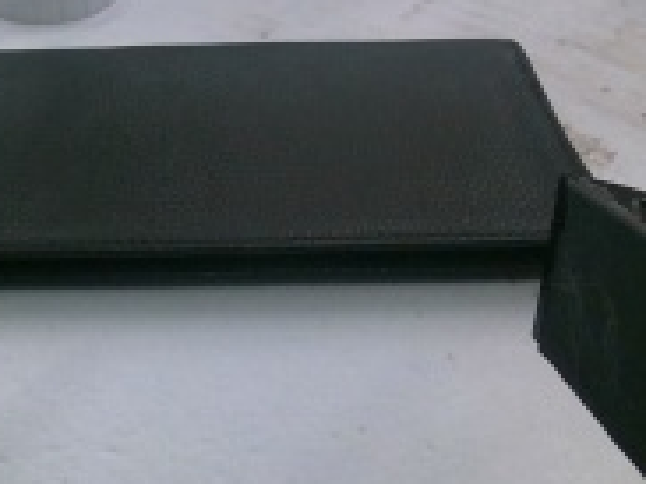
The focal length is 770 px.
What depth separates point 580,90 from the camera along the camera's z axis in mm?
289

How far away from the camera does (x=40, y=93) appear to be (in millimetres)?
227

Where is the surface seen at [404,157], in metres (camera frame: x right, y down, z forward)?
(0.022, -0.024, 0.224)

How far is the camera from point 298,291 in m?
0.206

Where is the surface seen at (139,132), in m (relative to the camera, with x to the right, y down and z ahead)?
(-0.054, -0.032, 0.219)

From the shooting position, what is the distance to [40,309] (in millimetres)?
191

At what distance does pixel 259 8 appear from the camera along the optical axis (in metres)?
0.311

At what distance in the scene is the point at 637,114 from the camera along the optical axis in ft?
0.922

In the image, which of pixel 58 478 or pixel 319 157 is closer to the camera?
pixel 58 478

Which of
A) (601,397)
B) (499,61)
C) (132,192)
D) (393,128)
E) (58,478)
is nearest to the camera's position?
(601,397)

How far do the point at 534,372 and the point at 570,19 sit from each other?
7.19 inches

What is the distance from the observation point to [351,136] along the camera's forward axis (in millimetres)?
228

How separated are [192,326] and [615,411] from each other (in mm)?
118

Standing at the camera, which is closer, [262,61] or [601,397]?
[601,397]

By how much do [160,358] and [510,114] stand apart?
13.0 centimetres

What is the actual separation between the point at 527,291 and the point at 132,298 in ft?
0.345

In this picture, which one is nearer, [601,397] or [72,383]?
[601,397]

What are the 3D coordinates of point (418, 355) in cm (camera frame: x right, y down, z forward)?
(2.2, 2.8, 19.6)

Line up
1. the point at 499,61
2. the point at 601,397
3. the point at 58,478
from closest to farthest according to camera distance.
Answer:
the point at 601,397 → the point at 58,478 → the point at 499,61

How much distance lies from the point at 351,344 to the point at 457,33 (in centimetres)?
16.2

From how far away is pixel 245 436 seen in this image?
0.570ft

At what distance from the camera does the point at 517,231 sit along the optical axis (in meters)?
0.207

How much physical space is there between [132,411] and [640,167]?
0.177 meters
